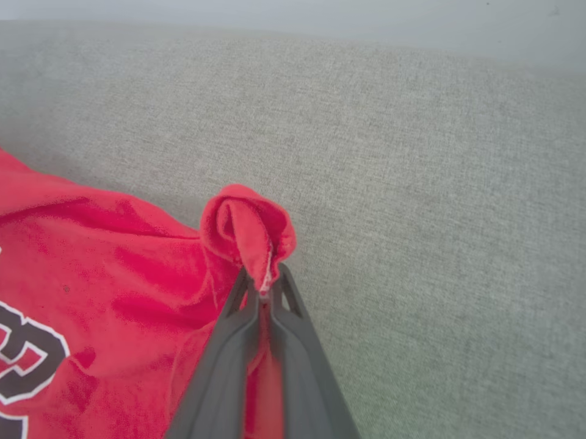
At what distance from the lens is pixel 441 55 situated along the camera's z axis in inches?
9.52

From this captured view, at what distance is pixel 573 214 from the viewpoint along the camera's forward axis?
175mm

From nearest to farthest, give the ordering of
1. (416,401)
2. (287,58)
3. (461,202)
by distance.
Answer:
(416,401)
(461,202)
(287,58)

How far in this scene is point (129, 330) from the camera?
0.466 feet

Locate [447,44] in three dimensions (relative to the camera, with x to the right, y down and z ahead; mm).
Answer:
(188, -215, 381)

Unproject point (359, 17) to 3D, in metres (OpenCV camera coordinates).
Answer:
(0.083, -0.251, 0.379)

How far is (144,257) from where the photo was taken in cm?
15.2

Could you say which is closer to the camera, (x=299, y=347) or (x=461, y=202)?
(x=299, y=347)

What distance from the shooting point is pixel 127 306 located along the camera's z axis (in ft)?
0.484

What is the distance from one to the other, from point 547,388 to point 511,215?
0.085m

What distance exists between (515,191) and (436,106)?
0.075 m

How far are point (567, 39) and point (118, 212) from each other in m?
0.483

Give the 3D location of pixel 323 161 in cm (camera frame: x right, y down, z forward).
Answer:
(1.9, -3.7, 19.5)

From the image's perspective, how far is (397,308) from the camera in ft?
0.509

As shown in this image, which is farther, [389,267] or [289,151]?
[289,151]

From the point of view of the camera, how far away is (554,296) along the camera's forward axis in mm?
157

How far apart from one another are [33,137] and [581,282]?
377mm

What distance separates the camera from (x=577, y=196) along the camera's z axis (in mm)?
181

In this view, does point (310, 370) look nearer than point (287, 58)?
Yes

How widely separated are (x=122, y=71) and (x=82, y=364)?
242mm

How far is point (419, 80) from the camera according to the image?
22.9 centimetres

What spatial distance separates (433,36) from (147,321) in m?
0.435

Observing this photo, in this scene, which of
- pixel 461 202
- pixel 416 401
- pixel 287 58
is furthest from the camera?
pixel 287 58
